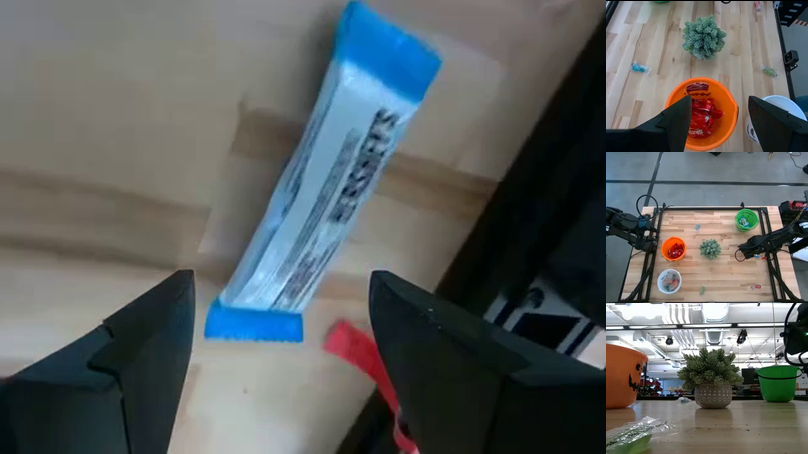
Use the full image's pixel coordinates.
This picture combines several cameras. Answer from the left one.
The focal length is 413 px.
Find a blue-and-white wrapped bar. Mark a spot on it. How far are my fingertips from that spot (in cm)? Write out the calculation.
Where the fingertips would meet: pixel (294, 295), depth ~ 10.9 cm
Blue-and-white wrapped bar: pixel (322, 189), depth ~ 10.6 cm
Forward = object depth - fingertip depth = 10.6 - 10.9 = -0.3 cm
Right of the fingertips ~ 0.7 cm
Down from the fingertips ~ -2.7 cm
Straight-line distance = sqrt(forward**2 + right**2 + down**2) = sqrt((-0.3)**2 + 0.7**2 + (-2.7)**2) = 2.8 cm
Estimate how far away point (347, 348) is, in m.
0.152
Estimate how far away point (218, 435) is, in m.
0.161
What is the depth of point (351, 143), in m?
0.102
